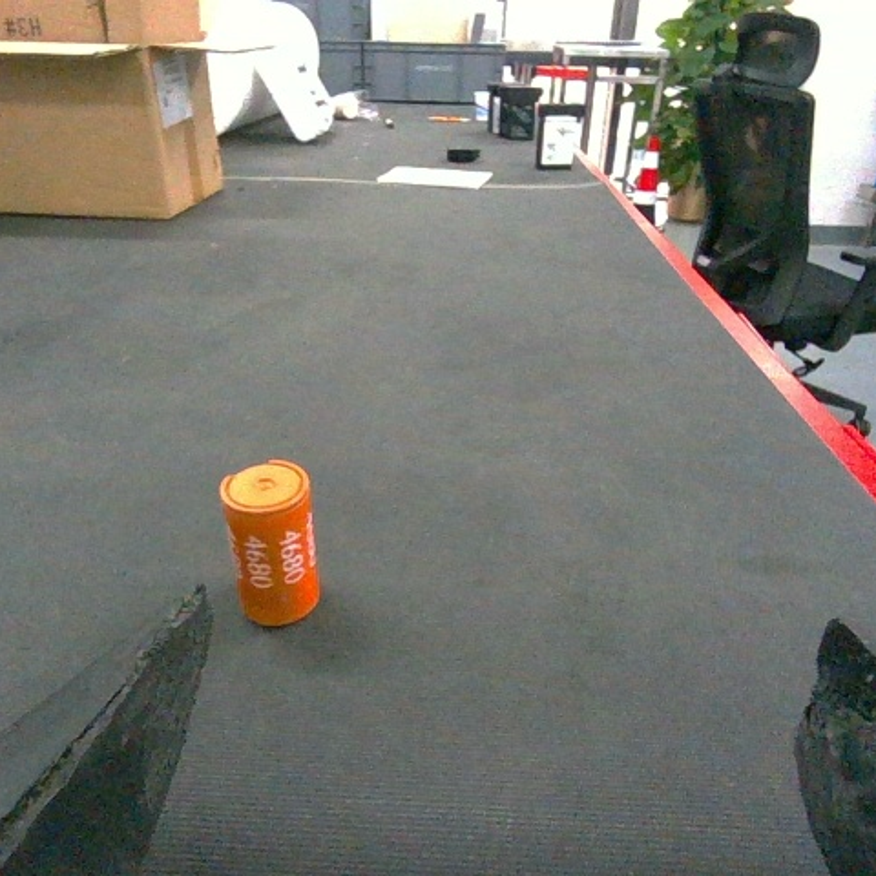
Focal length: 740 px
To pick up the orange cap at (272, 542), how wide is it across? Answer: 43 mm.
